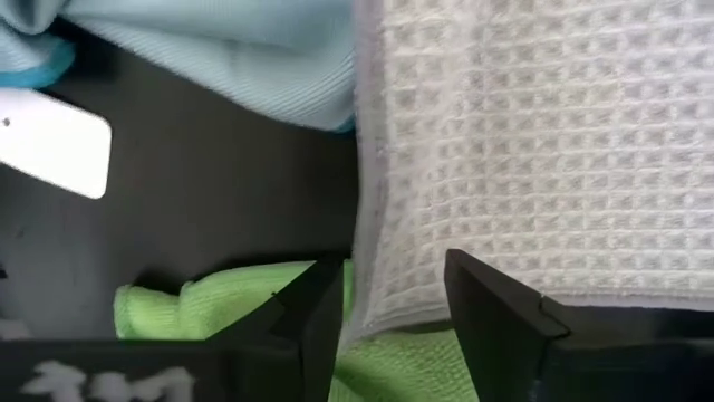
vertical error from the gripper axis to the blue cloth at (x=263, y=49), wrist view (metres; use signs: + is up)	+0.061
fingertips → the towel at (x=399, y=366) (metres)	0.035
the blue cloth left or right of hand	left
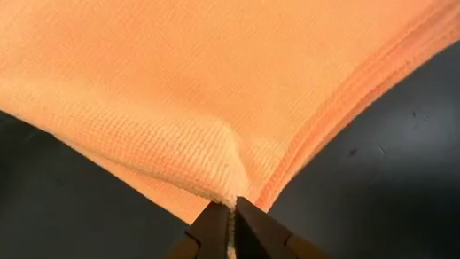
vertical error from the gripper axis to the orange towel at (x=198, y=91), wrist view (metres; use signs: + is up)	+0.040
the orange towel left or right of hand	left
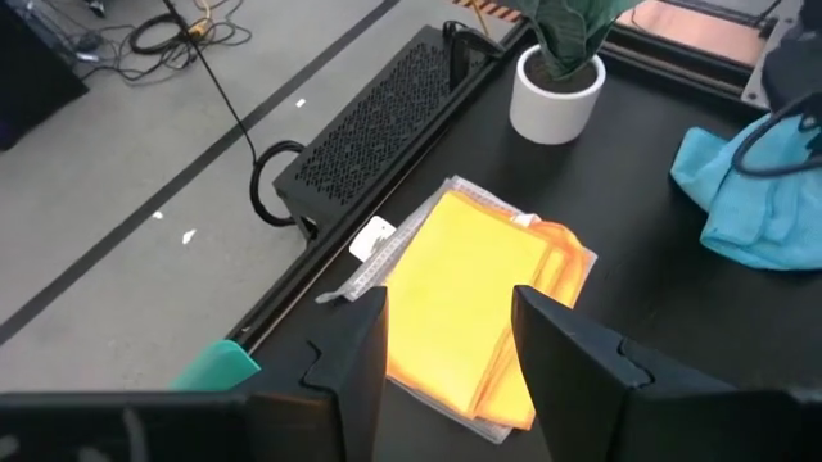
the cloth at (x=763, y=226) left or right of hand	right
